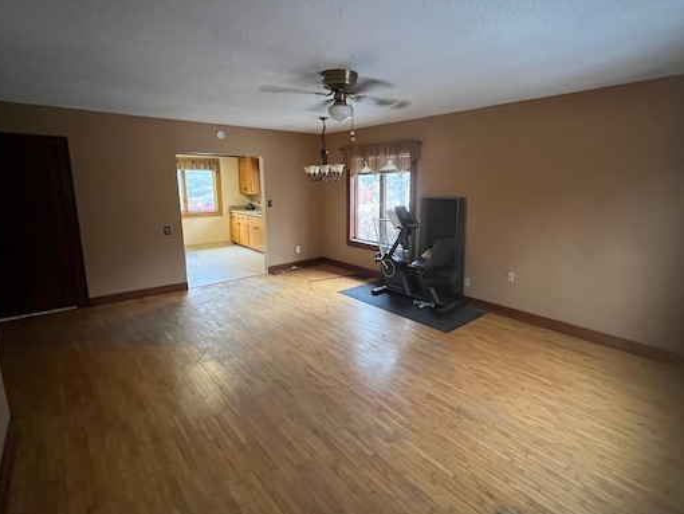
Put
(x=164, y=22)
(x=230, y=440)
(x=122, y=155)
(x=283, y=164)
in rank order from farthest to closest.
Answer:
(x=283, y=164)
(x=122, y=155)
(x=230, y=440)
(x=164, y=22)

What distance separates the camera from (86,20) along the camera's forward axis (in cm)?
182

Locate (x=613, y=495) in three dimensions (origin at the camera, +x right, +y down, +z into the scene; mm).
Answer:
(1354, 1184, 1619)

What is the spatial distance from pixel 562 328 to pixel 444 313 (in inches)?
47.9

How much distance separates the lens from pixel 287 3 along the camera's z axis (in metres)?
1.57

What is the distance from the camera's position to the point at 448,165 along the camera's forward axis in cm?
412

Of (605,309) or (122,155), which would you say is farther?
(122,155)

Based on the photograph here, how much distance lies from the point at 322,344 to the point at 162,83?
269 cm

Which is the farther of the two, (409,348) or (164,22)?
(409,348)

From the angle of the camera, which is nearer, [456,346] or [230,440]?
[230,440]

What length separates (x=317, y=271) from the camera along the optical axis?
5.97m

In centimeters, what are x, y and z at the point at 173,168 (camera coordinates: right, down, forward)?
(-224, -120, 473)

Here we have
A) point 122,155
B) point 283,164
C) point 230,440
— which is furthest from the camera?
point 283,164

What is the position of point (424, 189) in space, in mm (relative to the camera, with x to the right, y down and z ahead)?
(1129, -907, 4443)

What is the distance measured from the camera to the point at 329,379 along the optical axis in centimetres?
274

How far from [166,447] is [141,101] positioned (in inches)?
129

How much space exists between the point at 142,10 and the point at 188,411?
7.78 feet

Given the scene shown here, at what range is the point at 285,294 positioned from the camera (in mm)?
4796

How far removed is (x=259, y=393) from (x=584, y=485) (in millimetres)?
2060

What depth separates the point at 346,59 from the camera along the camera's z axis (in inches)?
88.8

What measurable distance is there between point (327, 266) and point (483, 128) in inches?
141

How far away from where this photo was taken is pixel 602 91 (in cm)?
280

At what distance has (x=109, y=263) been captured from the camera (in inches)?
178
